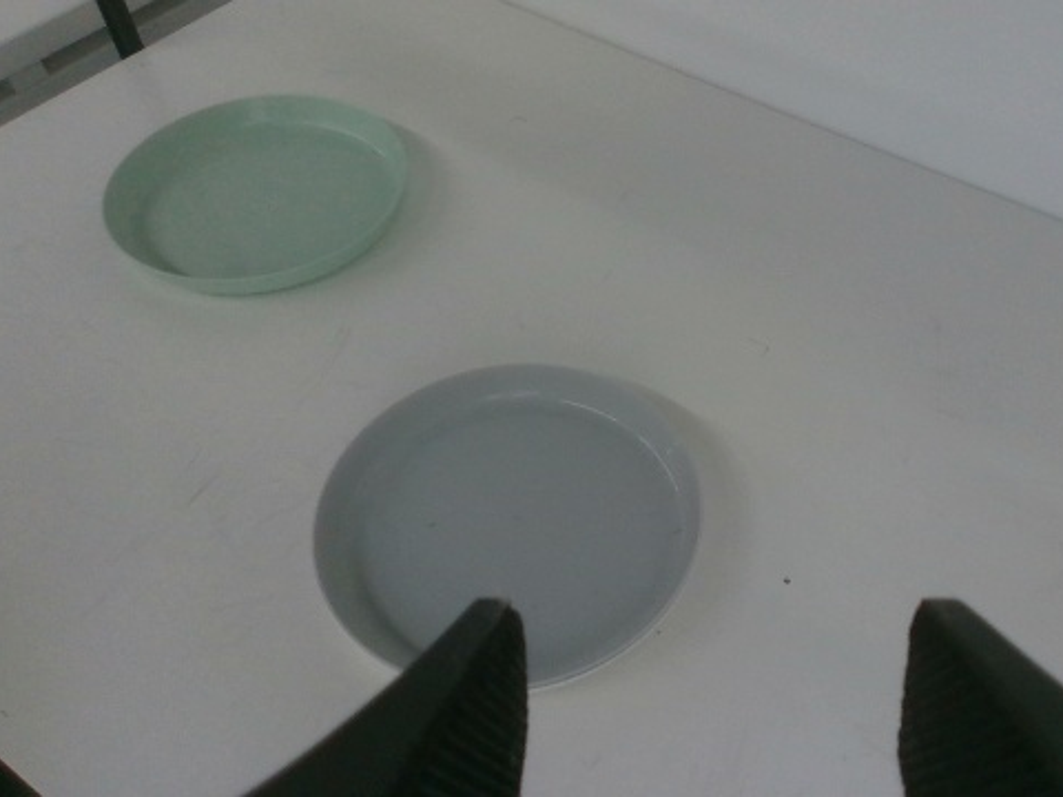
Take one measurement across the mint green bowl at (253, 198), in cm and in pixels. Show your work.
Actual size ≈ 18.4 cm
Edge pixels: (105, 194), (401, 194)
Size in the image = 401 - 105 = 296 px
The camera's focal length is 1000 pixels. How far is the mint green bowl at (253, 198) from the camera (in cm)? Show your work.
Depth = focal length * actual size / size in the image = 1000 * 18.4 / 296 = 62.2 cm
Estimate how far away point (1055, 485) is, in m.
0.523
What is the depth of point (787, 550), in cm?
49.9
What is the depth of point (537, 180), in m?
0.671
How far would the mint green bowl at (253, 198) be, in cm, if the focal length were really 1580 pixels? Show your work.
Depth = focal length * actual size / size in the image = 1580 * 18.4 / 296 = 98.2 cm
